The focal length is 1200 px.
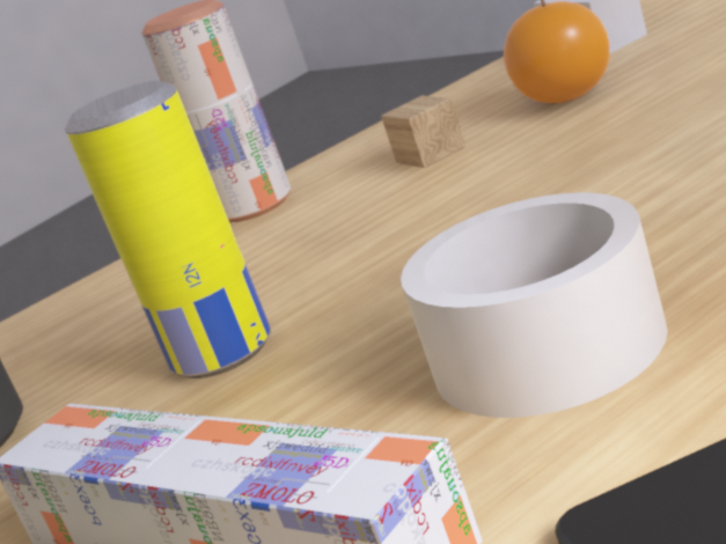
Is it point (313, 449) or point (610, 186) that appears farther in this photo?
point (610, 186)

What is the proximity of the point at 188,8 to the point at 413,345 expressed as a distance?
314mm

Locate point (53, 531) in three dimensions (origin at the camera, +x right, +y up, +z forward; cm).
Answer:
(-11.8, -9.9, 45.8)

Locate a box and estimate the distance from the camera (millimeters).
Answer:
(236, 493), 380 millimeters

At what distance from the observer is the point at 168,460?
415mm

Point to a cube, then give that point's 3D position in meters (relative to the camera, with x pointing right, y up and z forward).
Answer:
(423, 131), at (0.037, 0.087, 0.741)

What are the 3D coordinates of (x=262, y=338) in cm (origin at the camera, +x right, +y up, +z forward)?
(-4.8, -3.2, 57.3)

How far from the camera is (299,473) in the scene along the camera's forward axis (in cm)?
37.8

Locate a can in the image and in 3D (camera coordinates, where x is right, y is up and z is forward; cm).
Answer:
(169, 228), at (-8.6, 1.9, 53.6)

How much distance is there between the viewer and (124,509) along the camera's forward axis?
418mm

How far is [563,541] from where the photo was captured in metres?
0.362

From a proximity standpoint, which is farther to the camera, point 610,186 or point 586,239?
point 610,186

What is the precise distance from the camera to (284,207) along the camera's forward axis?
766mm

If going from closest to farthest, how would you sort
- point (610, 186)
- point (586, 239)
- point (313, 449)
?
point (313, 449) < point (586, 239) < point (610, 186)

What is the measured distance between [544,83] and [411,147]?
0.093m

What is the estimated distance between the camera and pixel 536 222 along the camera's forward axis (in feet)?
1.651

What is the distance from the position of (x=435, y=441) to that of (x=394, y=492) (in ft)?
0.085

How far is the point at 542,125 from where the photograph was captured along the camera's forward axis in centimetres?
74.9

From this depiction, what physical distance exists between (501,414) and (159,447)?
0.418 feet

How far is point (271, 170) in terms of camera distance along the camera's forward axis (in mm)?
762
